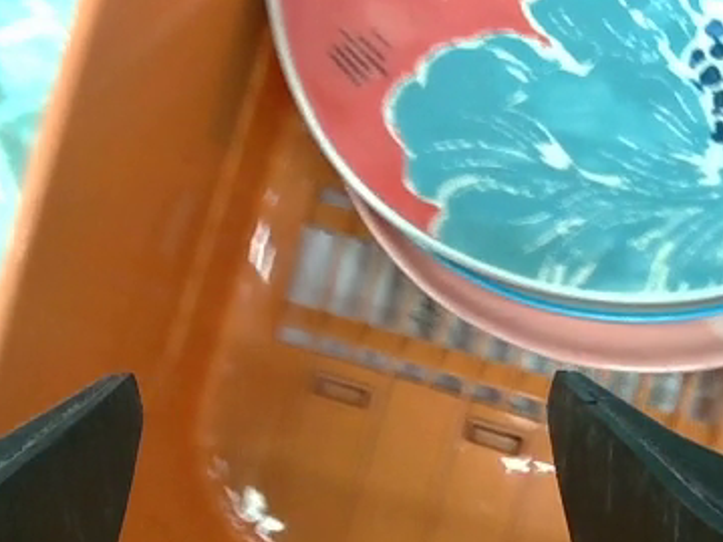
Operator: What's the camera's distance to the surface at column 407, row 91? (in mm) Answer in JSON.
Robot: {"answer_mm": 246}
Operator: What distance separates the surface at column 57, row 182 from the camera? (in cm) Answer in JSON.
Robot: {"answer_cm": 18}
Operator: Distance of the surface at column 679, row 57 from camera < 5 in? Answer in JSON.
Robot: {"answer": false}
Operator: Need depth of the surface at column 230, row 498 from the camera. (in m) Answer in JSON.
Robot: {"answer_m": 0.32}
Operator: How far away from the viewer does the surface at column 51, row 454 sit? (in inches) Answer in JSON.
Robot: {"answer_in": 4}
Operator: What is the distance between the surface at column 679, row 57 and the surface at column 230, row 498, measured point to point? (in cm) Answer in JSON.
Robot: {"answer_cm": 23}
